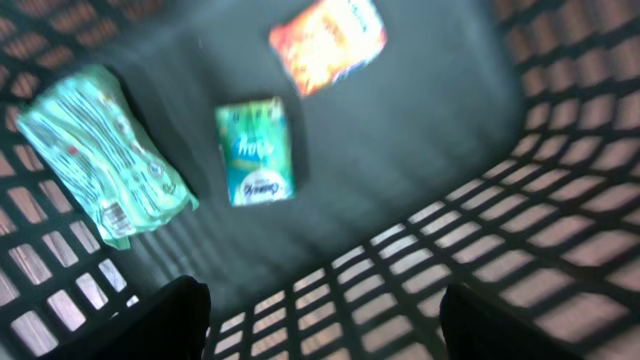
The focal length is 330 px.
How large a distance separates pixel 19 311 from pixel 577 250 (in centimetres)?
29.4

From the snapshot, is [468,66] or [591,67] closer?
[591,67]

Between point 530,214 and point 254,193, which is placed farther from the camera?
point 254,193

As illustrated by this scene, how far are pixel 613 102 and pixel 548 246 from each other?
4.35 inches

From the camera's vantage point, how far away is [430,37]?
26.9 cm

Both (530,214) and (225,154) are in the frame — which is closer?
(530,214)

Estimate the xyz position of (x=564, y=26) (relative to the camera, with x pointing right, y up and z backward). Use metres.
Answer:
(0.160, 0.102, -0.211)

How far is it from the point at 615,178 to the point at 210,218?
27.7cm

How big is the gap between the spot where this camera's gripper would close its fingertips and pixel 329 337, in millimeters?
112

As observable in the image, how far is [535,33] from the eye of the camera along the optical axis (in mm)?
232

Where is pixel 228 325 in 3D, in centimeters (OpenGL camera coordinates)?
(-7.5, -11.6, -26.1)

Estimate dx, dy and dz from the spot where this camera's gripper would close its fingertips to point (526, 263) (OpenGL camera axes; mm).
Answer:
(106, -9, -70)

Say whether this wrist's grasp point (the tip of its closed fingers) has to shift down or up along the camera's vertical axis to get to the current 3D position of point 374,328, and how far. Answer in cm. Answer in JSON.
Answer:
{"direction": "down", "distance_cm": 4.8}

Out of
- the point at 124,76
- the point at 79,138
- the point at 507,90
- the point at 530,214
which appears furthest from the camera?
the point at 507,90

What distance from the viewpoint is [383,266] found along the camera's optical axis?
227 mm

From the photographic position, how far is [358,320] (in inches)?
7.55

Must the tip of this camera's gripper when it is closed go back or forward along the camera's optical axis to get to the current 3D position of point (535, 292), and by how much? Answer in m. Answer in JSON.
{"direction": "forward", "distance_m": 0.052}

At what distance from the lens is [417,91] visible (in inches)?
10.76

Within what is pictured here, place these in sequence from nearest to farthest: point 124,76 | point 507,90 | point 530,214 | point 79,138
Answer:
point 530,214, point 79,138, point 124,76, point 507,90

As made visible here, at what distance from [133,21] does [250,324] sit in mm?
237

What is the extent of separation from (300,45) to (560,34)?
17.6 centimetres

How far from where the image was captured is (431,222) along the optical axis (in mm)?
245

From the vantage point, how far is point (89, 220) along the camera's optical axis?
9.79 inches

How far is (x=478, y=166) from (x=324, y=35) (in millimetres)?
168

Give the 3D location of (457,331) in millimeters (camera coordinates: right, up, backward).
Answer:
(36, -40, -86)

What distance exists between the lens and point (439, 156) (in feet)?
0.922

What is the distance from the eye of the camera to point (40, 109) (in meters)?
0.216
